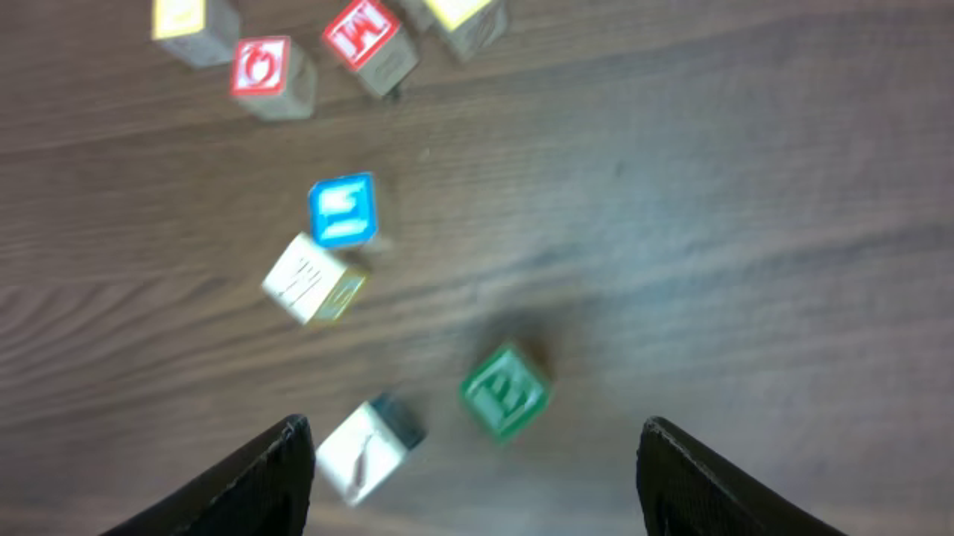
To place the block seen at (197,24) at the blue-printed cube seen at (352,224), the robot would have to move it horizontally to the right in the image.
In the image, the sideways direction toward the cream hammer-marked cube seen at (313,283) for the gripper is left.
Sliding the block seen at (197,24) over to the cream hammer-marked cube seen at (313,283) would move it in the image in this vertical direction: down.
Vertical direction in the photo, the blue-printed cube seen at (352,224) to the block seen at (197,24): up.
